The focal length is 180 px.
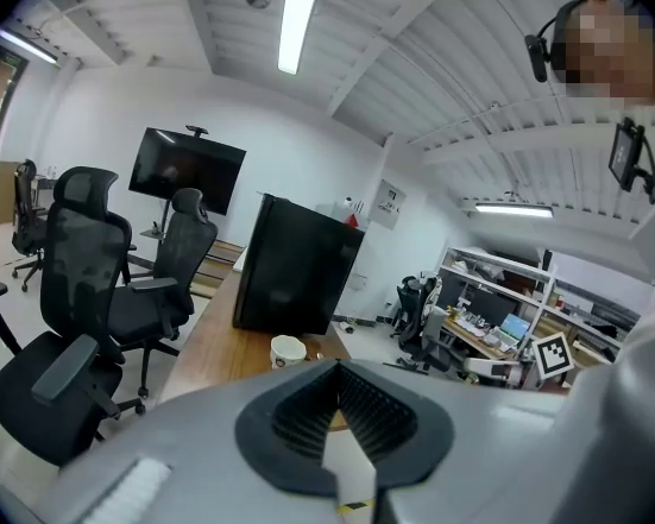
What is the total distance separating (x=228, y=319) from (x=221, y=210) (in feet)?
4.796

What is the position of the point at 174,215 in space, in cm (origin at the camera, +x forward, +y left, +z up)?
(100.3, 104.4, 32.9)

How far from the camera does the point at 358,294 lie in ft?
8.289

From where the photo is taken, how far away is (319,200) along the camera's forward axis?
7.324 feet

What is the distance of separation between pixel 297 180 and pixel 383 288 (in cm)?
195.4

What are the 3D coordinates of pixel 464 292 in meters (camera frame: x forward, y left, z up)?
(2.724, -2.449, -0.530)

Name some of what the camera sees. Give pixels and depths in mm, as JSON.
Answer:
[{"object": "cup", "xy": [288, 349], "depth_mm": 513}]

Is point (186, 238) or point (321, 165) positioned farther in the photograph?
point (321, 165)

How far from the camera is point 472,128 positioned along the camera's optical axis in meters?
1.439

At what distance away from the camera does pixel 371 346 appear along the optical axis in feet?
7.140

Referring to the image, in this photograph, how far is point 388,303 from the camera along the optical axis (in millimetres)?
2796

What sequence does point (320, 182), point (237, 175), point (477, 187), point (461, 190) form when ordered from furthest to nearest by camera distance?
point (461, 190), point (477, 187), point (320, 182), point (237, 175)

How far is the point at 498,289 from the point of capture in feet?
6.771

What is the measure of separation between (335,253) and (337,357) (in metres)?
0.403

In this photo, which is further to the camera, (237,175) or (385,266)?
(385,266)

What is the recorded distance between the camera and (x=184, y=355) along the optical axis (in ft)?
1.255

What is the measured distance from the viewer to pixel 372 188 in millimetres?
2315

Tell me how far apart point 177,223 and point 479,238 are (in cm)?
515.8
